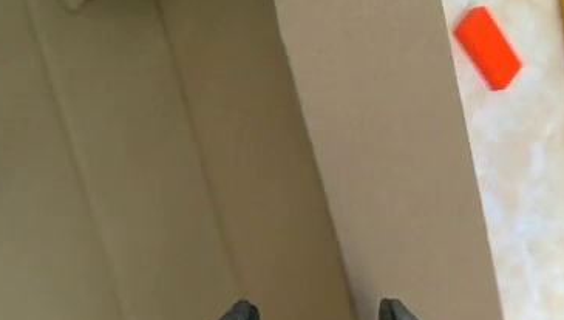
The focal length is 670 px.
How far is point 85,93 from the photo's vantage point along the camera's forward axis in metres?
0.318

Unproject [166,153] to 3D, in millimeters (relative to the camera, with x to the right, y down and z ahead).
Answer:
(-56, -2, 334)

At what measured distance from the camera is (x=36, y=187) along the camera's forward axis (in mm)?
304

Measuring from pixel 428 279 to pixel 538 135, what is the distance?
1.049 feet

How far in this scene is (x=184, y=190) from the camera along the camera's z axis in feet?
1.106

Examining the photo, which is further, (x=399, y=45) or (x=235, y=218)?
(x=235, y=218)

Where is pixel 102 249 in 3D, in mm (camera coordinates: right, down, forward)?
(-83, 42, 316)

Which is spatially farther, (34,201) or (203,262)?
(203,262)

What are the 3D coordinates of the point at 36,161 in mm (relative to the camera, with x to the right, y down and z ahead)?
(-108, 1, 305)

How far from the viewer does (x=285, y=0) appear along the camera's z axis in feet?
0.537

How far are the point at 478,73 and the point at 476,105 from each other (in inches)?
0.84

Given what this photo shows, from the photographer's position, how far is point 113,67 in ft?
1.067

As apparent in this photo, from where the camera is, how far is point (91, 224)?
0.315 meters

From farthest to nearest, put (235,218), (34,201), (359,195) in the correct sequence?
1. (235,218)
2. (34,201)
3. (359,195)

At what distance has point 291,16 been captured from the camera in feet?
0.540

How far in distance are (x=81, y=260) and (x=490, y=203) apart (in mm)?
265

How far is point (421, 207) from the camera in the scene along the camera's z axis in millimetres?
180

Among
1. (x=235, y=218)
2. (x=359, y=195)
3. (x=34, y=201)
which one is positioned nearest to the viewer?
(x=359, y=195)

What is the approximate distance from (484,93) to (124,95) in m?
0.238

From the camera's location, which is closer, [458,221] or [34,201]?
[458,221]

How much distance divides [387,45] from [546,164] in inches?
13.20

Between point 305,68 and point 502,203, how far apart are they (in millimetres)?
317

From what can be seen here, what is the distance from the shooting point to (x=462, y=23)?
427 millimetres
